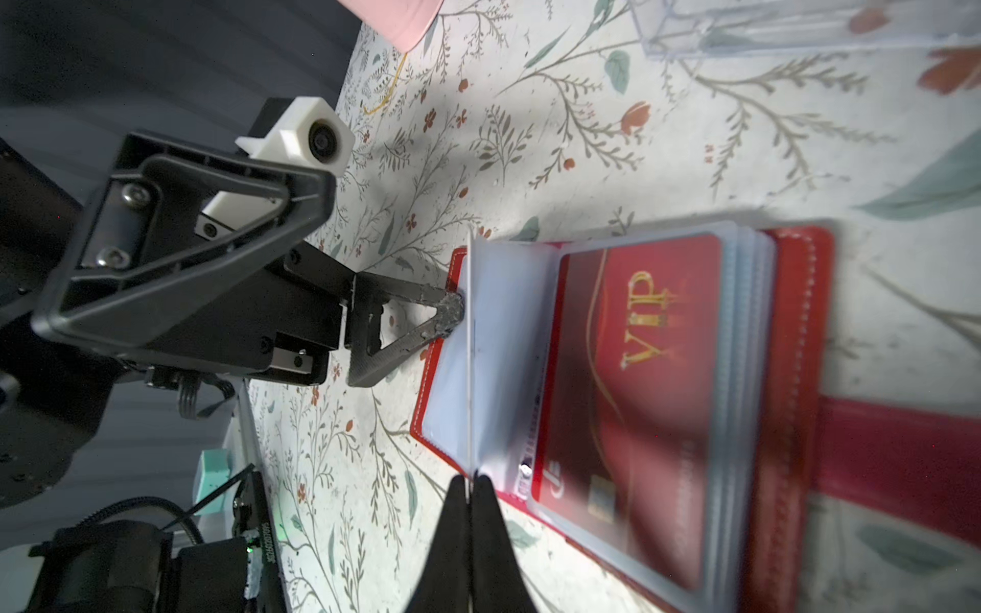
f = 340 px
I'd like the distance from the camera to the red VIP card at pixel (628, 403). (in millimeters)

101 millimeters

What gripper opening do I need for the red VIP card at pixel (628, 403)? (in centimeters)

5.1 centimeters

